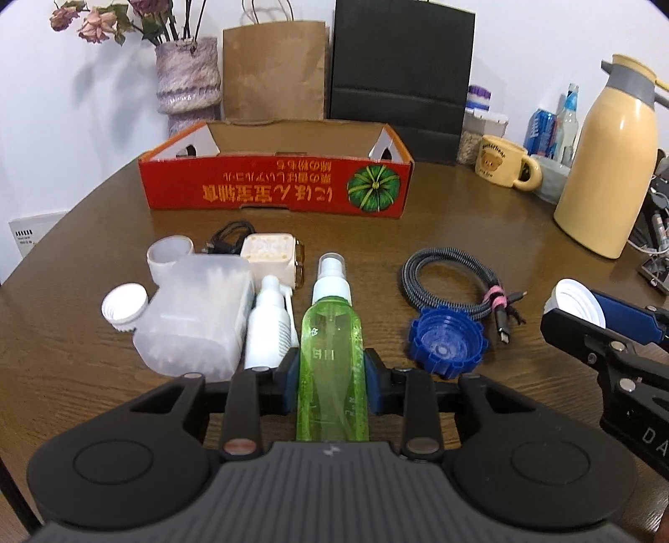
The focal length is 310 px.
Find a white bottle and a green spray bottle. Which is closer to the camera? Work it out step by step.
White bottle: pixel (268, 336), depth ≈ 18.5 cm
Green spray bottle: pixel (333, 393), depth ≈ 12.4 cm
Depths: 12.4 < 18.5
Closer: green spray bottle
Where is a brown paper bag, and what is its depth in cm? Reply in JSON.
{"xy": [272, 63], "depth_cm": 48.8}
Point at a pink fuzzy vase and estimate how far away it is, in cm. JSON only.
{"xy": [189, 95], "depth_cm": 46.2}
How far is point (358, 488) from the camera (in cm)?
4.7
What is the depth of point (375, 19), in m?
0.404
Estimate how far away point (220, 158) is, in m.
0.315
